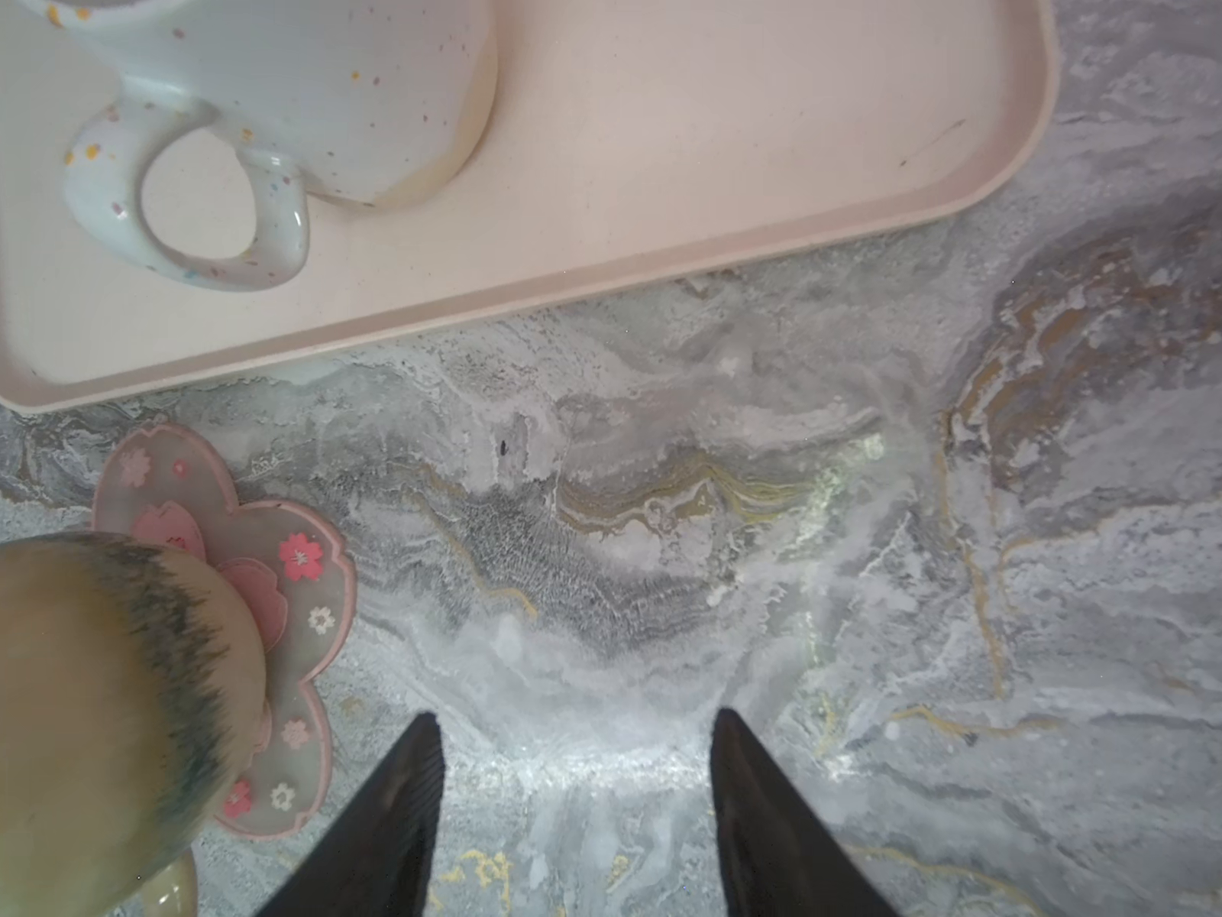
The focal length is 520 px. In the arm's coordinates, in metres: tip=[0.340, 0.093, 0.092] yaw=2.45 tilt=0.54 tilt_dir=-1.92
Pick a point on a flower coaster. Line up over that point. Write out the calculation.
Flower coaster: pixel (163, 494)
Where the gripper would land: (613, 616)
Offset right in the image ≈ -0.177 m
Offset up in the image ≈ 0.038 m
Image right, in the arm's axes = (cos(yaw), sin(yaw)) = (cos(2.45), sin(2.45)) = (-0.770, 0.638)
Image up, in the arm's axes = (-sin(yaw), cos(yaw)) = (-0.638, -0.770)
Move = offset right × image right + offset up × image up = -0.177 × (-0.770, 0.638) + 0.038 × (-0.638, -0.770) = (0.112, -0.142) m
New position = tip + move = (0.340, 0.093) + (0.112, -0.142) = (0.452, -0.049) m
Distance to move = √(0.112² + (-0.142)²) = 0.181 m
Lined up before the move (within 0.02 m)? 0.181 ≥ 0.02, so no
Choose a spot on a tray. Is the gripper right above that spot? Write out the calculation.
Tray: pixel (703, 135)
Where the gripper would land: (613, 616)
Offset right in the image ≈ 0.031 m
Offset up in the image ≈ 0.146 m
Image right, in the arm's axes = (cos(yaw), sin(yaw)) = (cos(2.45), sin(2.45)) = (-0.770, 0.638)
Image up, in the arm's axes = (-sin(yaw), cos(yaw)) = (-0.638, -0.770)
Move = offset right × image right + offset up × image up = 0.031 × (-0.770, 0.638) + 0.146 × (-0.638, -0.770) = (-0.117, -0.093) m
New position = tip + move = (0.340, 0.093) + (-0.117, -0.093) = (0.223, 0.000) m
Distance to move = √((-0.117)² + (-0.093)²) = 0.149 m
Lined up (within 0.02 m)? 0.149 ≥ 0.02, so no
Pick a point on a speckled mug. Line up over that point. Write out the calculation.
Speckled mug: pixel (347, 93)
Where the gripper would land: (613, 616)
Offset right in the image ≈ -0.053 m
Offset up in the image ≈ 0.128 m
Image right, in the arm's axes = (cos(yaw), sin(yaw)) = (cos(2.45), sin(2.45)) = (-0.770, 0.638)
Image up, in the arm's axes = (-sin(yaw), cos(yaw)) = (-0.638, -0.770)
Move = offset right × image right + offset up × image up = -0.053 × (-0.770, 0.638) + 0.128 × (-0.638, -0.770) = (-0.041, -0.132) m
New position = tip + move = (0.340, 0.093) + (-0.041, -0.132) = (0.299, -0.039) m
Distance to move = √((-0.041)² + (-0.132)²) = 0.138 m
Lined up before the move (within 0.02 m)? 0.138 ≥ 0.02, so no
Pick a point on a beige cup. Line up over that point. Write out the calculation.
Beige cup: pixel (51, 670)
Where the gripper would land: (613, 616)
Offset right in the image ≈ -0.123 m
Offset up in the image ≈ 0.004 m
Image right, in the arm's axes = (cos(yaw), sin(yaw)) = (cos(2.45), sin(2.45)) = (-0.770, 0.638)
Image up, in the arm's axes = (-sin(yaw), cos(yaw)) = (-0.638, -0.770)
Move = offset right × image right + offset up × image up = -0.123 × (-0.770, 0.638) + 0.004 × (-0.638, -0.770) = (0.092, -0.082) m
New position = tip + move = (0.340, 0.093) + (0.092, -0.082) = (0.432, 0.011) m
Distance to move = √(0.092² + (-0.082)²) = 0.123 m
Lined up before the move (within 0.02 m)? 0.123 ≥ 0.02, so no
